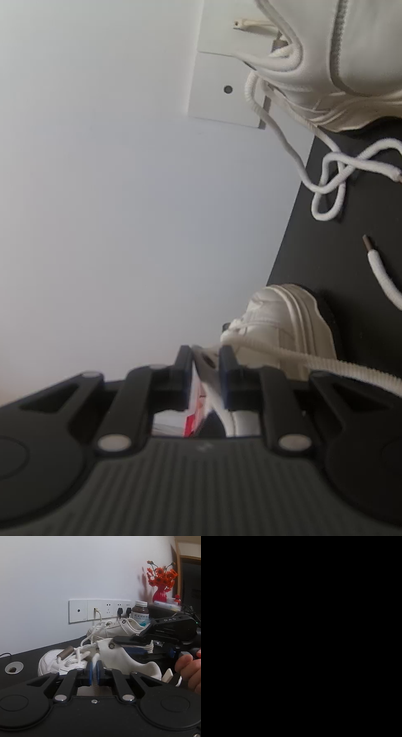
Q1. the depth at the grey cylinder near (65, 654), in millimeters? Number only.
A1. 200

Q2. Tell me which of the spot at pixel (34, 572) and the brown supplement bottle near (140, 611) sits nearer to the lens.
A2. spot at pixel (34, 572)

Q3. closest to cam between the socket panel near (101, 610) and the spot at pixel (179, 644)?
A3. spot at pixel (179, 644)

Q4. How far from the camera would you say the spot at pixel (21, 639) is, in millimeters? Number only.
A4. 347

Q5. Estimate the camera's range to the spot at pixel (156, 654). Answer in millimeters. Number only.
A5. 210

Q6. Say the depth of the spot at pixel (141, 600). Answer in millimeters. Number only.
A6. 826

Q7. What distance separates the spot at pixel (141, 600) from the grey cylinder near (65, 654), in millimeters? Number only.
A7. 795

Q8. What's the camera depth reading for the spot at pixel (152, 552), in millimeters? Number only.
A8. 790

